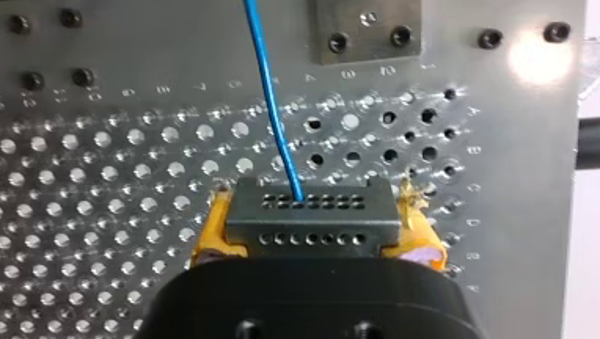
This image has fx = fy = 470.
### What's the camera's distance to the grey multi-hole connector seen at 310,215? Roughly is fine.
about 117mm

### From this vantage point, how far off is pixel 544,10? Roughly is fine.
about 223mm

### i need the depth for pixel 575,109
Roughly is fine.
about 233mm

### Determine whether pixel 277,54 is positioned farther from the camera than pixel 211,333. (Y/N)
Y

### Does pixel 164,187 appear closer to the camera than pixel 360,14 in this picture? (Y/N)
N

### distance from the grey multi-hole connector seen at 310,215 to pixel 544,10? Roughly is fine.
about 178mm

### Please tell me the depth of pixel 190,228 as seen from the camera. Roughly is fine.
about 279mm

